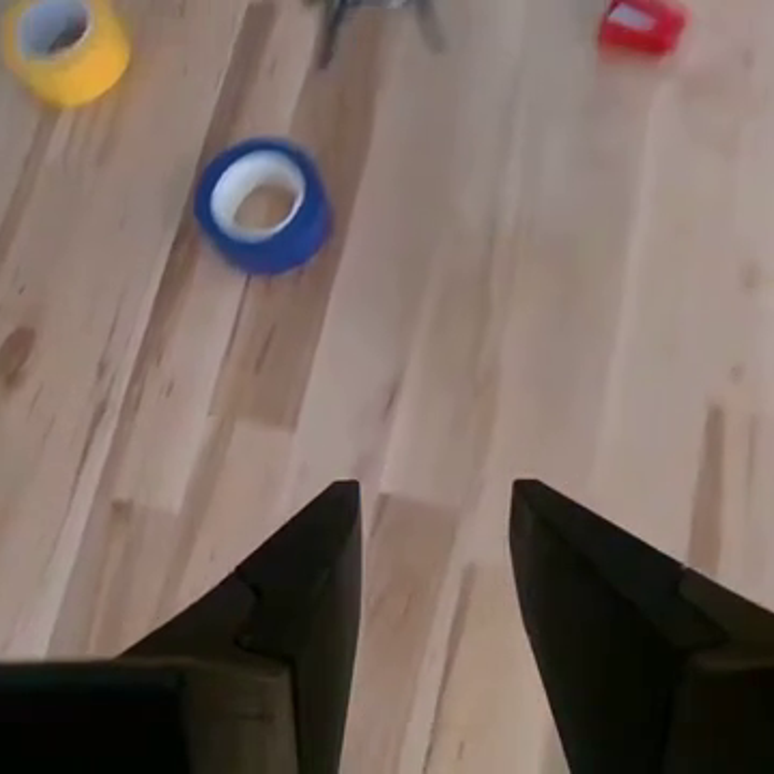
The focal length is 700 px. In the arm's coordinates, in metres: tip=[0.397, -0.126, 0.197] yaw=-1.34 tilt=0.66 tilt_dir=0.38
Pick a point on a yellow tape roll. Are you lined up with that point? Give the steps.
Yellow tape roll: at (67, 50)
Going straight down, the gripper lands at: (455, 562)
Gap right in the image ≈ -0.194 m
Gap up in the image ≈ 0.257 m
Image right, in the arm's axes = (cos(yaw), sin(yaw)) = (cos(-1.34), sin(-1.34)) = (0.229, -0.973)
Image up, in the arm's axes = (-sin(yaw), cos(yaw)) = (0.973, 0.229)
Move = gap right × image right + gap up × image up = -0.194 × (0.229, -0.973) + 0.257 × (0.973, 0.229) = (0.206, 0.248) m
New position = tip + move = (0.397, -0.126) + (0.206, 0.248) = (0.603, 0.122) m
Distance to move = √(0.206² + 0.248²) = 0.322 m
Lined up (within 0.02 m)? 0.322 ≥ 0.02, so no
